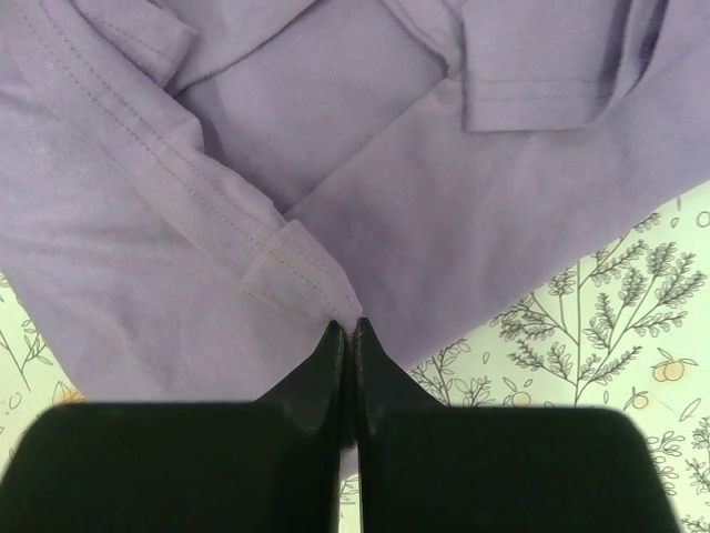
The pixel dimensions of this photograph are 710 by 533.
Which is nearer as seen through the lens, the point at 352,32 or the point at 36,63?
the point at 36,63

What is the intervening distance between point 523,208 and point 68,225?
19.4 cm

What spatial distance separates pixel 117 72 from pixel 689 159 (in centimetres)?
22.6

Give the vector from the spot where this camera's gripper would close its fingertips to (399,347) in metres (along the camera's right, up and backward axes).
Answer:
(0.022, -0.016, -0.052)

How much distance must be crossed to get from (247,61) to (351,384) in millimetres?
151

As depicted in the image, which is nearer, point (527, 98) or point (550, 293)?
point (527, 98)

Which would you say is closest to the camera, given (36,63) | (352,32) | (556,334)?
(36,63)

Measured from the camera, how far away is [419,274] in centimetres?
19.6

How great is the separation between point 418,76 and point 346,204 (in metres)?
0.061

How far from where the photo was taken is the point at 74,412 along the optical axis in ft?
0.110

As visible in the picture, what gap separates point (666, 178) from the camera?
0.587 ft

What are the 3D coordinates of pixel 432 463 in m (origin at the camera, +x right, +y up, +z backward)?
(0.005, -0.014, -0.031)

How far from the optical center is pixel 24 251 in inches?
7.47

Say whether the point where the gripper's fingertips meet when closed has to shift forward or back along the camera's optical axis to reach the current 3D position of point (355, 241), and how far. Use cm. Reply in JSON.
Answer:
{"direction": "forward", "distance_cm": 4.5}

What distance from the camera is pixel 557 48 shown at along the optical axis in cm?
17.0

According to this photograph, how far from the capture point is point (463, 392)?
0.207 meters

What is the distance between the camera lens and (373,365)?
0.099m

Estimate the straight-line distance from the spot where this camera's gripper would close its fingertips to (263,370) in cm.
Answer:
6.4

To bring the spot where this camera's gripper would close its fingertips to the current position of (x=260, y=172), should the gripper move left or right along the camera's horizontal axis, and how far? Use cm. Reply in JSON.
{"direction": "left", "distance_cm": 4.0}

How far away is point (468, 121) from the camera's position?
178 millimetres

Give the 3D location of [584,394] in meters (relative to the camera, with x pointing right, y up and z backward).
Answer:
(0.107, -0.058, -0.203)

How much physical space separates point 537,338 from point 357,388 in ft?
0.457

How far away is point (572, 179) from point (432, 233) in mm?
63

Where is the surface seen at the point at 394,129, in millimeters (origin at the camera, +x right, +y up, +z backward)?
(16, 59, -182)

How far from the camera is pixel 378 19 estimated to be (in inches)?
6.86

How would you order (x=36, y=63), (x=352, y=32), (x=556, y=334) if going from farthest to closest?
(x=556, y=334) > (x=352, y=32) > (x=36, y=63)

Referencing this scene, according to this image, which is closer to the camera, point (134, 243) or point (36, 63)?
point (36, 63)
